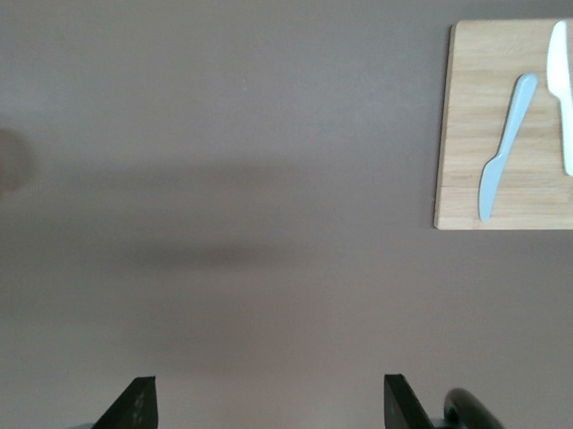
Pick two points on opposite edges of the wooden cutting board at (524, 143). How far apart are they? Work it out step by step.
Real size ≈ 24.3 cm
Opposite edges: (524, 20), (524, 228)
Apparent size = 228 − 20 = 208 px
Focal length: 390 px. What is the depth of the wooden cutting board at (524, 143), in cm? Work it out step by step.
Distance from the camera = focal length × real size / apparent size = 390 × 24.3 / 208 = 45.6 cm
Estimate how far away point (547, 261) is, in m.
0.512
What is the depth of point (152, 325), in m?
0.542
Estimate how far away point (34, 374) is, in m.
0.566
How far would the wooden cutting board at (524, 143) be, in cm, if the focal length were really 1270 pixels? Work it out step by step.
Distance from the camera = focal length × real size / apparent size = 1270 × 24.3 / 208 = 148.4 cm
